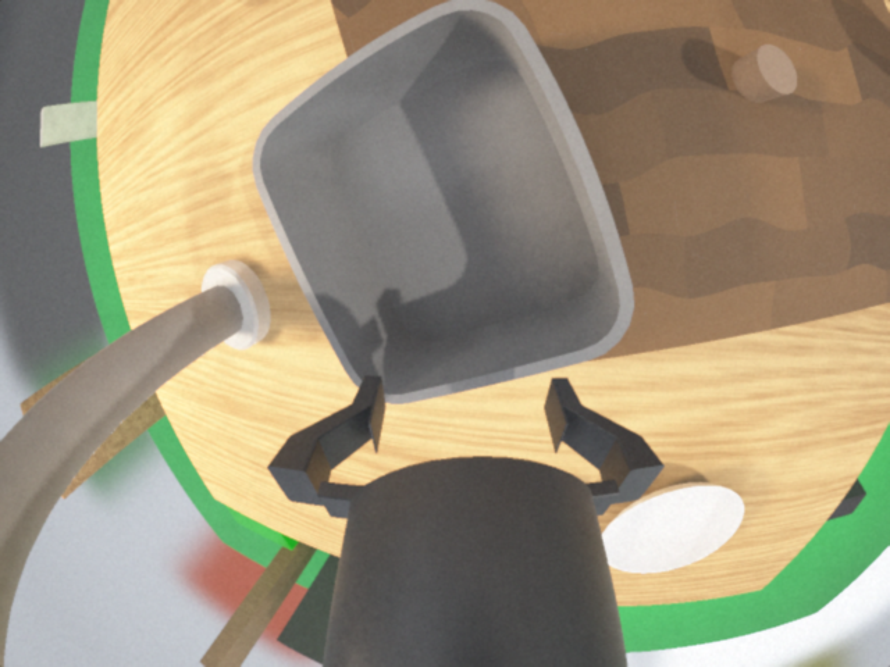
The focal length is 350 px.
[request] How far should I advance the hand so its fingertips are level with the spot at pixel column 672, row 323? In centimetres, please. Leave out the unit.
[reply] 7.0
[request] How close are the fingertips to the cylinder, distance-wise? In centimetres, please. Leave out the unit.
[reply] 25.0
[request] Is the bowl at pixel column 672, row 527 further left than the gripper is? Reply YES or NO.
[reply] NO
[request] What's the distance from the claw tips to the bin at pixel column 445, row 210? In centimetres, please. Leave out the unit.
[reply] 12.8
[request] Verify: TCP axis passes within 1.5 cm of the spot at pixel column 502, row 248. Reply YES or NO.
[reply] NO
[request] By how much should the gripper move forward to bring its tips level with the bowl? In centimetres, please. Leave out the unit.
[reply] 0.7
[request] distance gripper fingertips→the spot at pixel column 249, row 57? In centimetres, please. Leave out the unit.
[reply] 32.6
